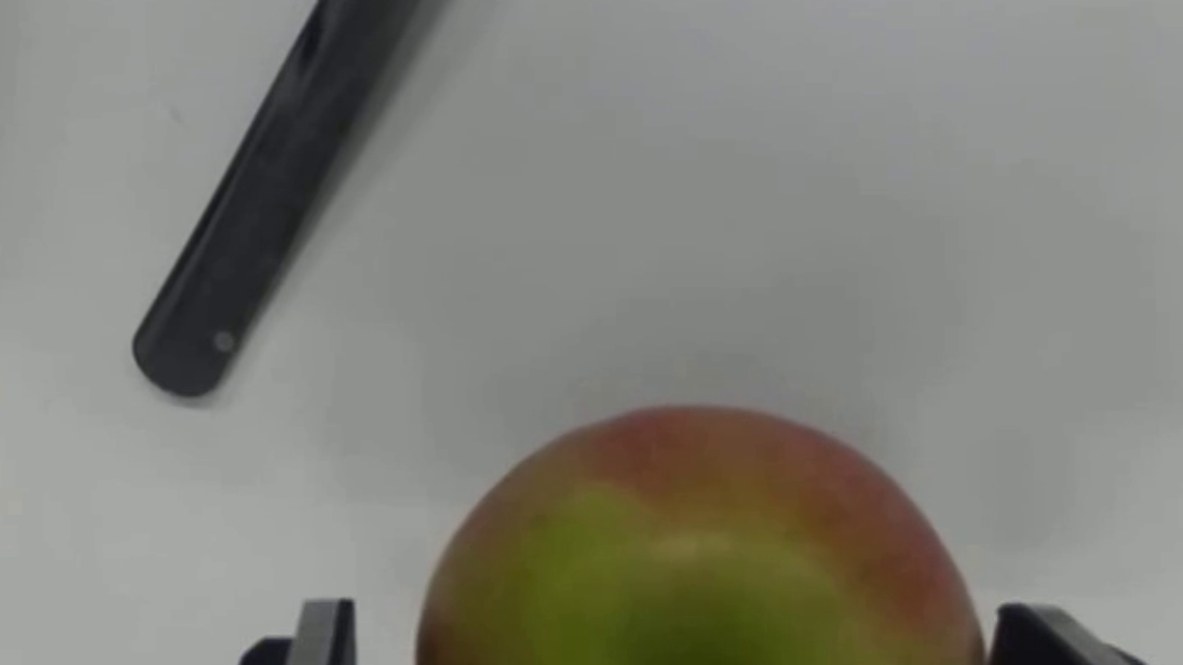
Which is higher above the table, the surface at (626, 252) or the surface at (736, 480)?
It's the surface at (736, 480).
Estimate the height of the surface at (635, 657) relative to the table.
It's 0.056 m up.
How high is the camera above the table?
It's 0.183 m up.
